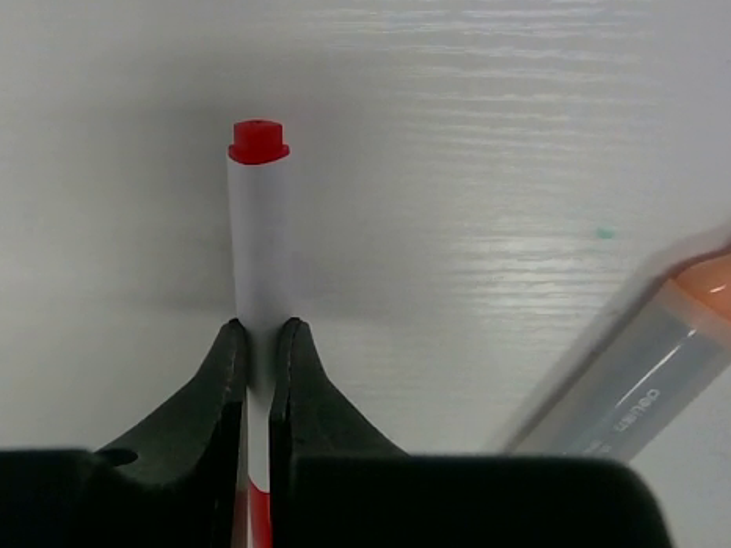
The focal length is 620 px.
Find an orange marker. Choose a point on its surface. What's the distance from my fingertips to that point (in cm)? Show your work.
Where the fingertips would meet: at (269, 336), depth ≈ 14.9 cm
Orange marker: at (708, 313), depth ≈ 14.0 cm
Forward = object depth - fingertip depth = 14.0 - 14.9 = -0.9 cm
Right of the fingertips ≈ 10.0 cm
Down from the fingertips ≈ -0.6 cm
Total distance = √(forward² + right² + down²) = √((-0.9)² + 10.0² + (-0.6)²) = 10.1 cm
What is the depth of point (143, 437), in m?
0.08
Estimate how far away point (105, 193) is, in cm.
15.4
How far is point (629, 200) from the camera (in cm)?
14.3
